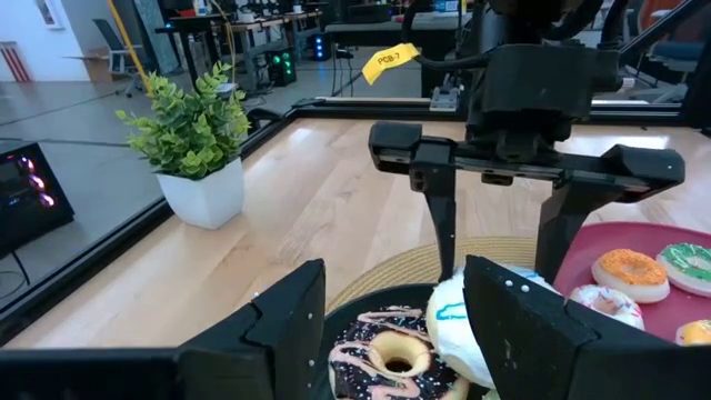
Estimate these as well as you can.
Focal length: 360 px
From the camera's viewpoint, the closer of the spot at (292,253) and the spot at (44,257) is the spot at (292,253).
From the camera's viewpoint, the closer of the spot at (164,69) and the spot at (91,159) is the spot at (91,159).
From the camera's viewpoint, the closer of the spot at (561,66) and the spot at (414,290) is the spot at (561,66).
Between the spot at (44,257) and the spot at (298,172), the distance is 192.0 cm.
